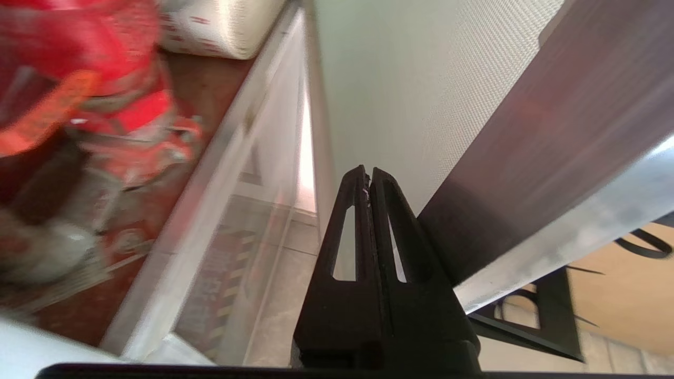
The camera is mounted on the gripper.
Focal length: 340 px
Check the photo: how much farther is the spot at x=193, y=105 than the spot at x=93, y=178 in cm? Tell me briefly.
It's 10.0 cm deeper.
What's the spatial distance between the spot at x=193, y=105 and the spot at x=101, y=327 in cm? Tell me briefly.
Roughly 26.7 cm.
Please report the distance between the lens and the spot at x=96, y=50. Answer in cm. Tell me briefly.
Depth: 24.2 cm.
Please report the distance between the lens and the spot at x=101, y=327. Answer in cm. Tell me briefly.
Roughly 29.2 cm from the viewpoint.
